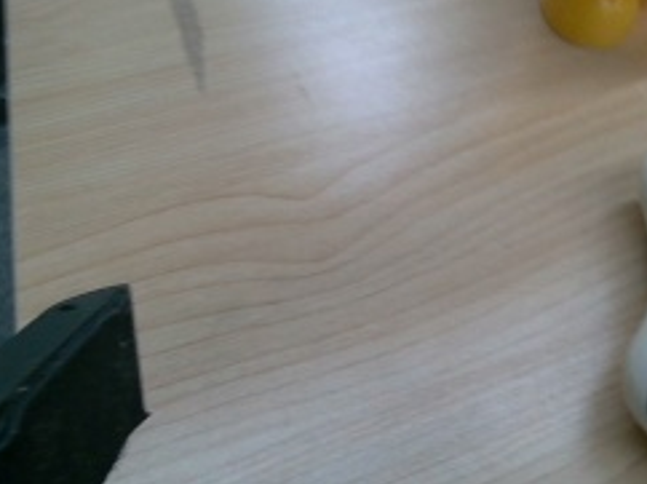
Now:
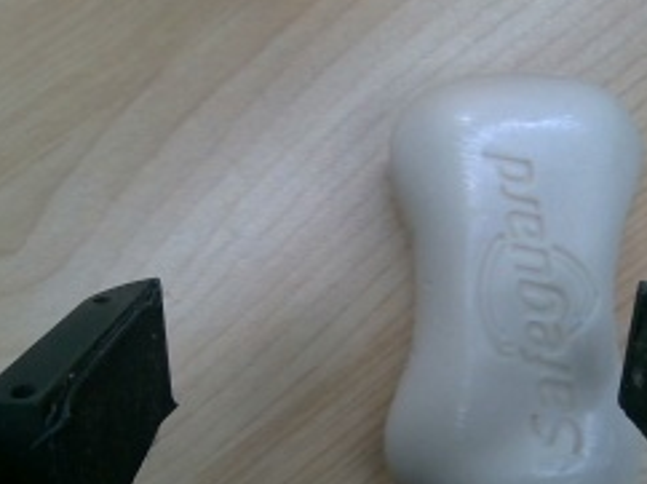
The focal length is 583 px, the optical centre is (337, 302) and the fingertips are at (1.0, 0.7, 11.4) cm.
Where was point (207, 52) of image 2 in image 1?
[489, 118]
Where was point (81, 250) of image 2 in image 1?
[358, 208]
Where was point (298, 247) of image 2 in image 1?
[540, 243]
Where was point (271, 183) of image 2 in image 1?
[524, 199]
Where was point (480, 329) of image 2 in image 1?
out of view
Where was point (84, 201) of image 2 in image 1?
[371, 181]
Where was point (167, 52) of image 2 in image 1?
[458, 113]
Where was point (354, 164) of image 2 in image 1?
[595, 201]
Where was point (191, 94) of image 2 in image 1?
[472, 137]
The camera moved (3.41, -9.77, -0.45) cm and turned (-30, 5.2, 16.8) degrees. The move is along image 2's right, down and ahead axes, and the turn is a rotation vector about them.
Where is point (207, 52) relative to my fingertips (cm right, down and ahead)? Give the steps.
Same point in image 1: (489, 118)
Lens distortion: small
With the camera's turn undone = (489, 118) rotated by (30, -5.2, -16.8) degrees = (345, -373)
Disparity in y = -373 - 52 = -425 px
Pixels from centre = -373 - 302 = -675 px
Depth = (focal length · move down - pixels from centre · move ahead) / disparity = (583 · (-9.77) - (-675) · (-0.45)) / (-425) = (-5695.91 - 303.75) / (-425) = -5999.66 / (-425) = 14.1 cm
Right of the camera = (x - centre x) · depth / focal length = (207 - 337) · 14.1 / 583 = -3.1 cm
Down from the camera = (y - centre y) · depth / focal length = (52 - 302) · 14.1 / 583 = -6.0 cm
From the fingertips = (right, down, depth) - fingertips = (-3.1, -6.0, 14.1) - (1.0, 0.7, 11.4) = (-4.1, -6.7, 2.7) cm
Between the fingers? no
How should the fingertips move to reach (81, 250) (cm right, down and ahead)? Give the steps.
Same point in image 1: (358, 208)
Lens distortion: small
With the camera's turn undone = (358, 208) rotated by (30, -5.2, -16.8) degrees = (213, -162)
Disparity in y = -162 - 250 = -412 px
Pixels from centre = -162 - 302 = -464 px
Depth = (focal length · move down - pixels from centre · move ahead) / disparity = (583 · (-9.77) - (-464) · (-0.45)) / (-412) = (-5695.91 - 208.8) / (-412) = -5904.71 / (-412) = 14.3 cm
Right of the camera = (x - centre x) · depth / focal length = (81 - 337) · 14.3 / 583 = -6.3 cm
Down from the camera = (y - centre y) · depth / focal length = (250 - 302) · 14.3 / 583 = -1.3 cm
From the fingertips = (right, down, depth) - fingertips = (-6.3, -1.3, 14.3) - (1.0, 0.7, 11.4) = (-7.3, -2.0, 2.9) cm
Between the fingers? no
